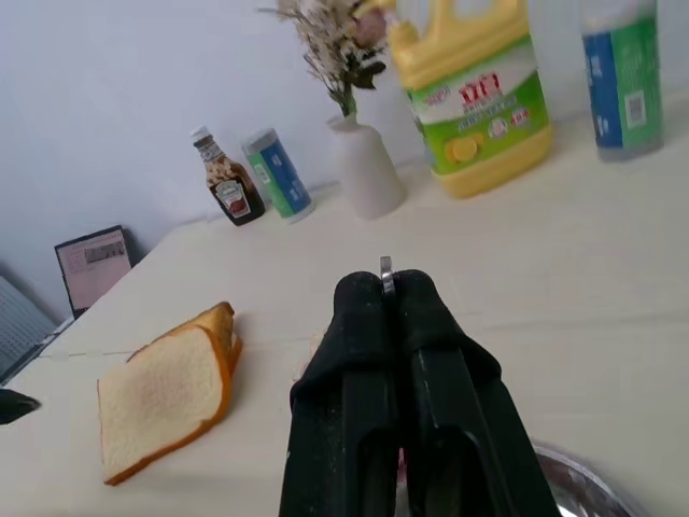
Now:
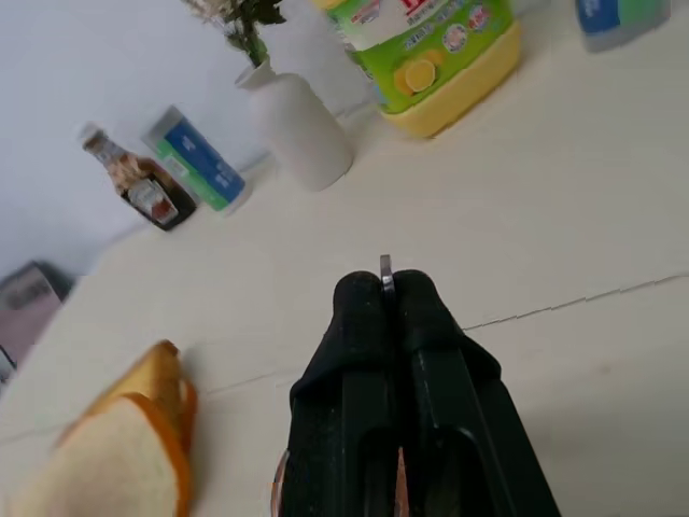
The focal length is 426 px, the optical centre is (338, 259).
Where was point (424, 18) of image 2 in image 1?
[476, 111]
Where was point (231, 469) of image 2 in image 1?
[261, 395]
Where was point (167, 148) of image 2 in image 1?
[259, 159]
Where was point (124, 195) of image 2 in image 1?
[212, 188]
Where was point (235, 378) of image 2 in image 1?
[275, 339]
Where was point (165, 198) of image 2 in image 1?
[243, 198]
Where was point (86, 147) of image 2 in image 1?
[196, 144]
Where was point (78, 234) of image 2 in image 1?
[161, 211]
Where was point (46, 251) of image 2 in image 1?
[131, 220]
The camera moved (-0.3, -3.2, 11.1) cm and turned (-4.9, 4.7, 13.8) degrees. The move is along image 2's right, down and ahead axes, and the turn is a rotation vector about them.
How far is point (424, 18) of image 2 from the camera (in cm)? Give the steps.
In image 1: (476, 111)
Lens distortion: small
With the camera's turn undone = (476, 111) rotated by (4.9, -4.7, -13.8) degrees = (399, 47)
Disparity in y = 47 - 18 = 29 px
Pixels from centre = 47 - 259 = -212 px
Depth = (focal length * move down - pixels from centre * move ahead) / disparity = (426 * (-3.2) - (-212) * 11.1) / 29 = (-1363.2 - (-2353.2)) / 29 = 990 / 29 = 34.1 cm
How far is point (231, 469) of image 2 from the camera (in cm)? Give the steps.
In image 1: (261, 395)
Lens distortion: small
With the camera's turn undone = (261, 395) rotated by (4.9, -4.7, -13.8) degrees = (257, 376)
Disparity in y = 376 - 469 = -93 px
Pixels from centre = 376 - 259 = 117 px
Depth = (focal length * move down - pixels from centre * move ahead) / disparity = (426 * (-3.2) - 117 * 11.1) / (-93) = (-1363.2 - 1298.7) / (-93) = -2661.9 / (-93) = 28.6 cm
